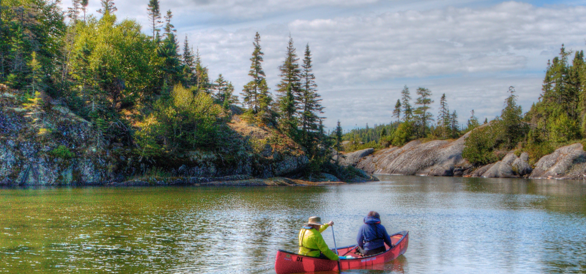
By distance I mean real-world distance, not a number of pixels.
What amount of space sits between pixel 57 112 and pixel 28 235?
5429 centimetres

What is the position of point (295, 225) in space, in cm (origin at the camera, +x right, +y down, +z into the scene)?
(20, 534, 3370)

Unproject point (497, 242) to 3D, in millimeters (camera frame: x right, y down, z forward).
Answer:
(10010, 5175, 26842)

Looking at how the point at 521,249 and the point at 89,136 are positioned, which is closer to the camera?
the point at 521,249

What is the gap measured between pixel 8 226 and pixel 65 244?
7.54 m

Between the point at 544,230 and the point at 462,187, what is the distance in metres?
48.4

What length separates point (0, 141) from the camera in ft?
237

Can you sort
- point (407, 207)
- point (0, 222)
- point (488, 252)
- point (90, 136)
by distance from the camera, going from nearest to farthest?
point (488, 252), point (0, 222), point (407, 207), point (90, 136)

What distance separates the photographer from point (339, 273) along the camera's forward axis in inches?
787

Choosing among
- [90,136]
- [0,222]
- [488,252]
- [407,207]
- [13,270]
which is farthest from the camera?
[90,136]

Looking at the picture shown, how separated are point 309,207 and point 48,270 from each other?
28751 millimetres

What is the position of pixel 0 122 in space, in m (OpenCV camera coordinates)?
(-38.16, -1.98, 73.86)

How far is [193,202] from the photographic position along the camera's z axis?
162ft

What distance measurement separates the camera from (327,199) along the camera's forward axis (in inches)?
2168

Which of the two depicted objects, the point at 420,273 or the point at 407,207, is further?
the point at 407,207

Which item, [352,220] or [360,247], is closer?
[360,247]

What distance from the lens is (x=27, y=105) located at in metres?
76.8

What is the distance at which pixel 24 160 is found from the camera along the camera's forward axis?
72653 millimetres

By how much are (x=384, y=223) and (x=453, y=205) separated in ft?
49.8

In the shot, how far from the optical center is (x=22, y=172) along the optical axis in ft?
237

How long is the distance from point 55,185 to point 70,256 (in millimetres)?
54245

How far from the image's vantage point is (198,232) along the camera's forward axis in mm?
30118

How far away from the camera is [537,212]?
137ft
